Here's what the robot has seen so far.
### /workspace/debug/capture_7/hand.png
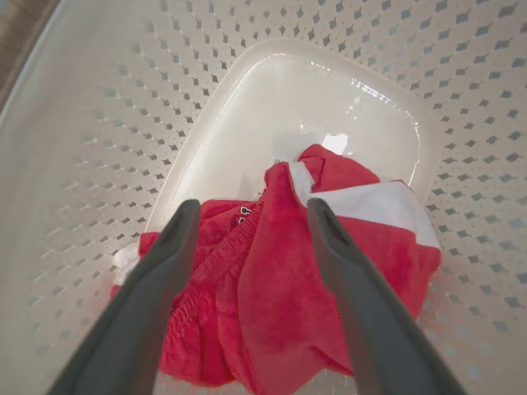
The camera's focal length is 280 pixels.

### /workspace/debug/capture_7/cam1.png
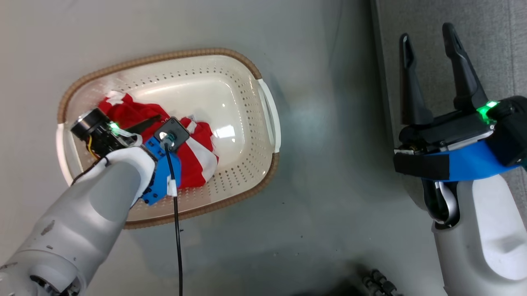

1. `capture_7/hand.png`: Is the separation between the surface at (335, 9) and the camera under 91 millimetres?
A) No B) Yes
A)
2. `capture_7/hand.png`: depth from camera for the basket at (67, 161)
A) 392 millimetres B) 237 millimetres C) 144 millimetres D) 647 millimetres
C)
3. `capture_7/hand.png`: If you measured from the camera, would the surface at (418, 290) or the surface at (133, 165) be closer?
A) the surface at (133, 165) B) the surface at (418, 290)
B)
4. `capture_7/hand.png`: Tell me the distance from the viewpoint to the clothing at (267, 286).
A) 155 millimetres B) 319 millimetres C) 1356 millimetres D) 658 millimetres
A)
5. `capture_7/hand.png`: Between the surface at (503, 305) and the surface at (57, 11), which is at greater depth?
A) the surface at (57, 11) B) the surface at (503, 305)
B)
